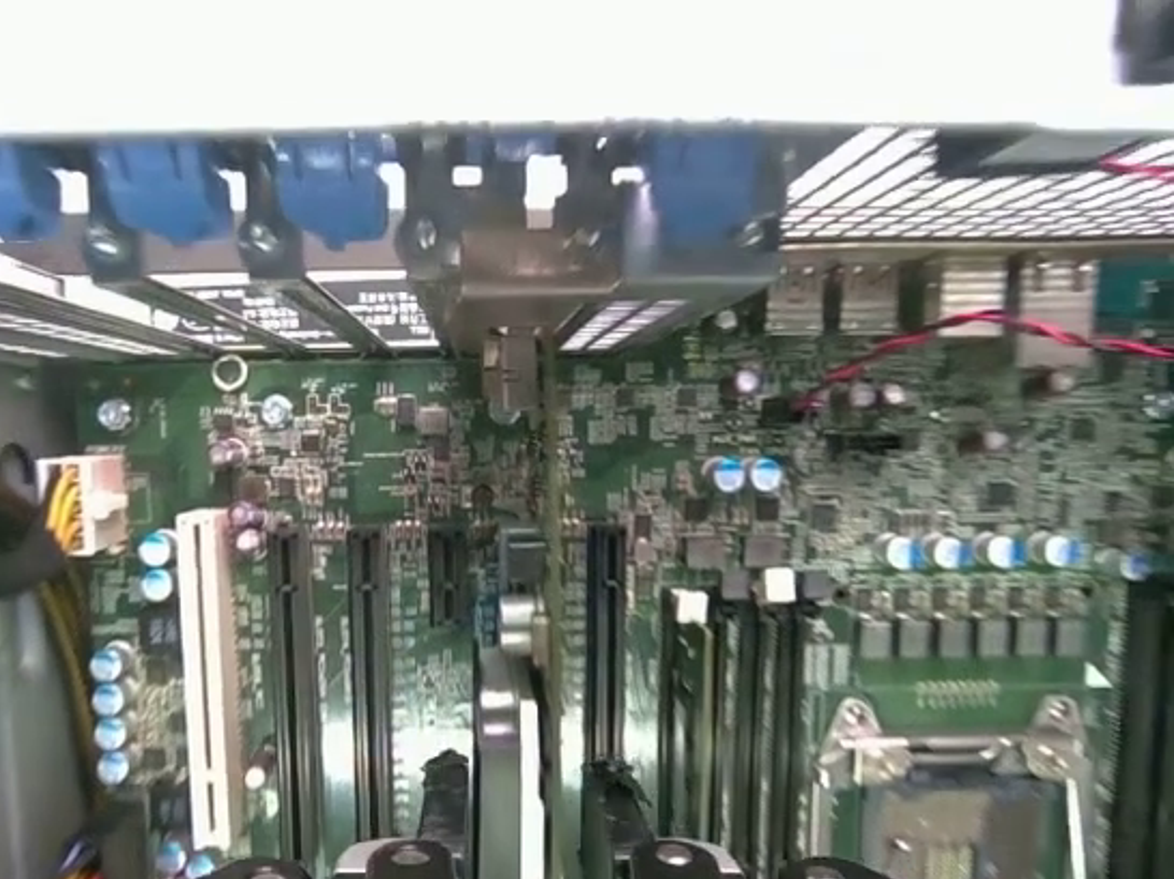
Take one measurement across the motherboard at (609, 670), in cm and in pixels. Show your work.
Actual size ≈ 27.0 cm
Endpoints: (95, 705), (1122, 636)
Size in the image = √((1122 − 95)² + (705 − 636)²) = 1029 px
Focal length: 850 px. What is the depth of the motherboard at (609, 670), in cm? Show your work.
Depth = focal length × actual size / size in the image = 850 × 27.0 / 1029 = 22.3 cm
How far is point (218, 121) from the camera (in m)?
0.066
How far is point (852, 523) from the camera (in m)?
0.220
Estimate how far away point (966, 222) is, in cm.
16.3
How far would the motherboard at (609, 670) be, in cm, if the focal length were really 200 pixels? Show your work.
Depth = focal length × actual size / size in the image = 200 × 27.0 / 1029 = 5.2 cm
